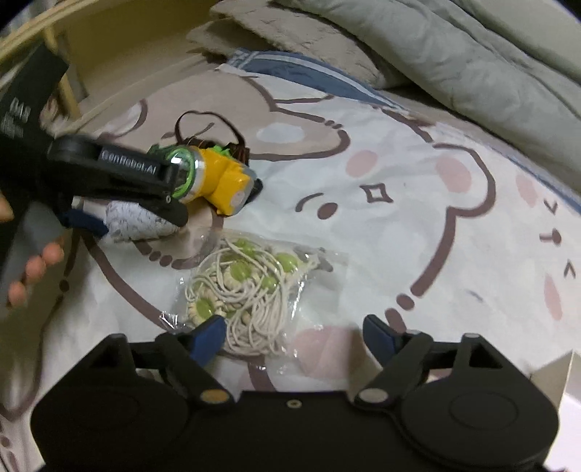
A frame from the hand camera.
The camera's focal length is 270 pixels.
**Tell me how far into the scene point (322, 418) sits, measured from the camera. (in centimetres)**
4.9 centimetres

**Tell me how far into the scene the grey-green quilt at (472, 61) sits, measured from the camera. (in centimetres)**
32.4 centimetres

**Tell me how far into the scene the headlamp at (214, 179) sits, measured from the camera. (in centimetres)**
22.8 centimetres

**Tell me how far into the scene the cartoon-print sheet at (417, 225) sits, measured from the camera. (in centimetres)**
22.8 centimetres

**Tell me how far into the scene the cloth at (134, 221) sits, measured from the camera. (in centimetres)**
20.8 centimetres

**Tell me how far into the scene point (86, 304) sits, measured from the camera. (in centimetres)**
18.0 centimetres

